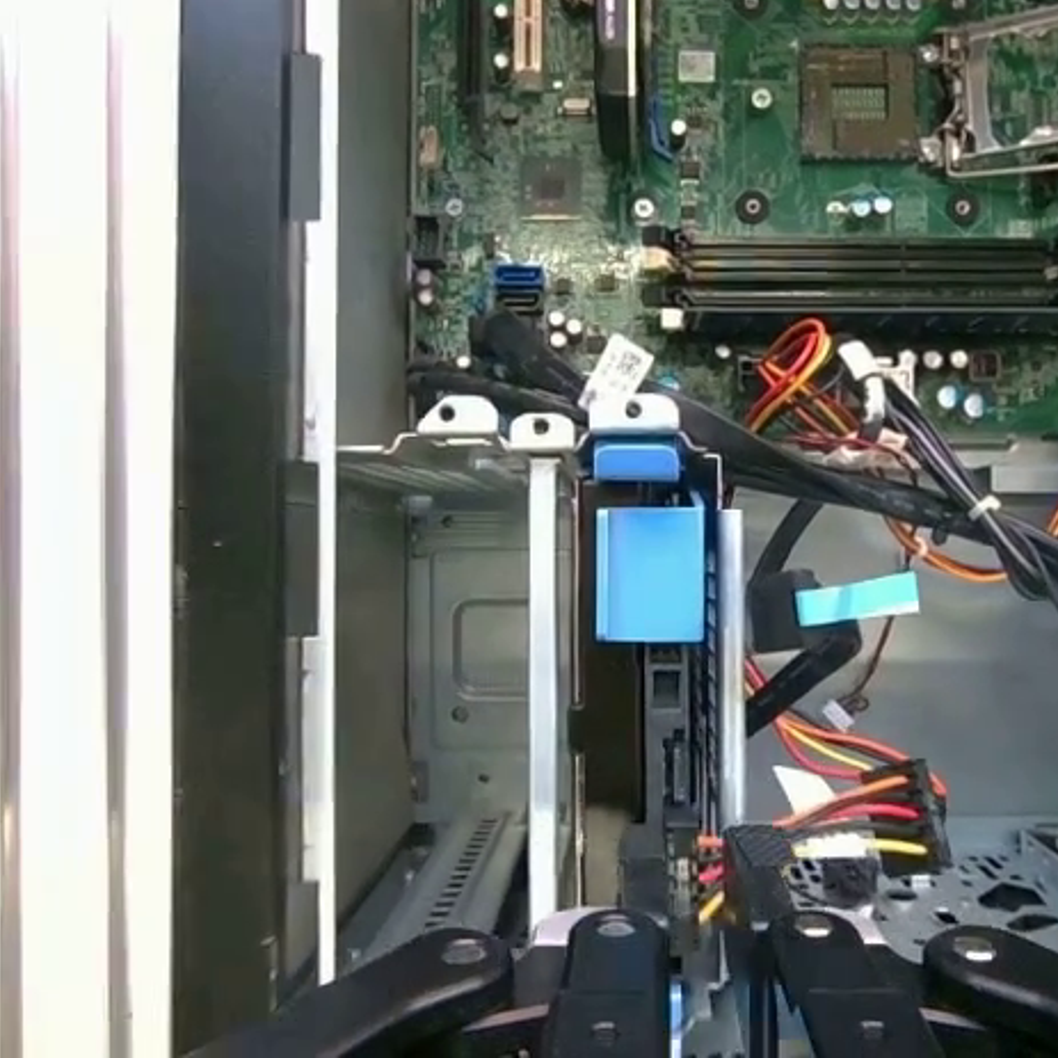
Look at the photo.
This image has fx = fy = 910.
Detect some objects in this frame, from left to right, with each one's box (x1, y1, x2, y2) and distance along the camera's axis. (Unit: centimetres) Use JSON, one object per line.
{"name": "black cable bundle", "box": [407, 363, 587, 423], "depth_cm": 27.7}
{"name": "blue connector", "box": [494, 263, 546, 295], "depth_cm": 31.1}
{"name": "blue plastic latch", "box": [592, 439, 681, 482], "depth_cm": 17.3}
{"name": "blue plastic latch", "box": [596, 505, 706, 644], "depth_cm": 17.7}
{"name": "blue connector", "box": [647, 94, 676, 162], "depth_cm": 31.0}
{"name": "black cable bundle", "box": [747, 624, 861, 738], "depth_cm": 21.1}
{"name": "black cable bundle", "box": [750, 500, 823, 585], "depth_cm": 28.8}

